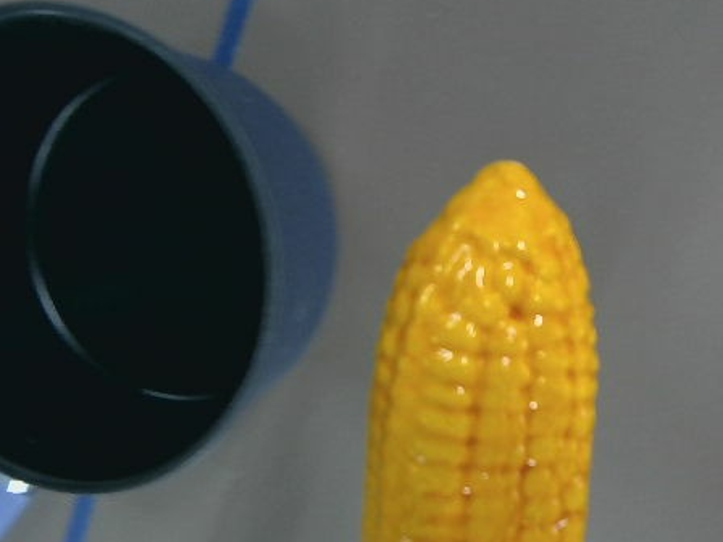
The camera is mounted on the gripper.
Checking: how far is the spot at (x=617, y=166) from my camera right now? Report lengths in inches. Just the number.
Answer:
11.2
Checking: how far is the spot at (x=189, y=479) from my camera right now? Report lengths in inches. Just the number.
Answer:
14.6
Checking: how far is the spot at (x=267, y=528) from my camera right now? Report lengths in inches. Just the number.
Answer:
14.1
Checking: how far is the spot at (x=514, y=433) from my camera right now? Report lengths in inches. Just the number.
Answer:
5.1
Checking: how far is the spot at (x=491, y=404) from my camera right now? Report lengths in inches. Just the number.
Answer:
5.1
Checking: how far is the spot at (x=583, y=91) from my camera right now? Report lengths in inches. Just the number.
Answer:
11.2
